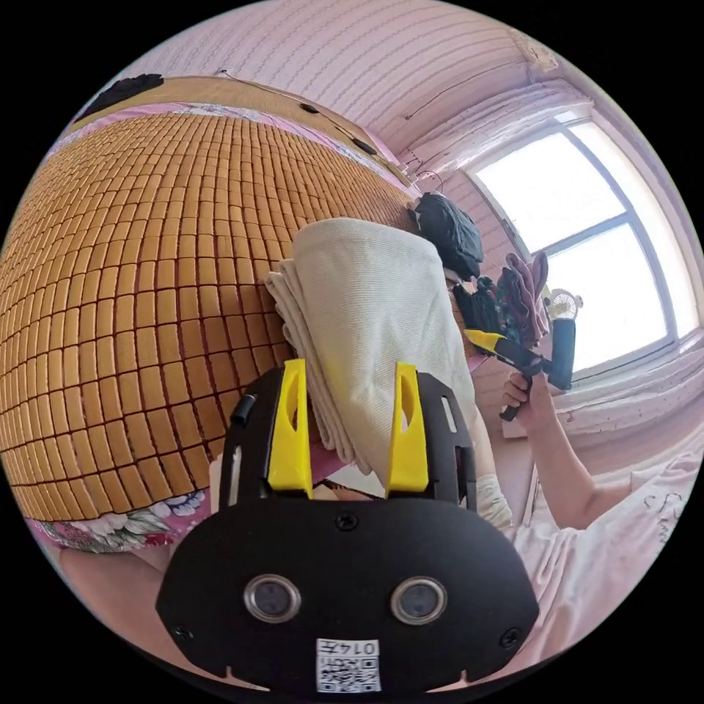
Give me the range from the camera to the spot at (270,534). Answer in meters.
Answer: 0.041 m
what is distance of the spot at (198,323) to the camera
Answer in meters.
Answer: 0.174 m
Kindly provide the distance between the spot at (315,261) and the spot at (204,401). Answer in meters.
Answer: 0.167 m
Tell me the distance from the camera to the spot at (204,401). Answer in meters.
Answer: 0.161 m
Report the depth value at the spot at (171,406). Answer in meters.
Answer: 0.139 m
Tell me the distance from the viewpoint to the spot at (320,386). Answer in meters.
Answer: 0.196 m
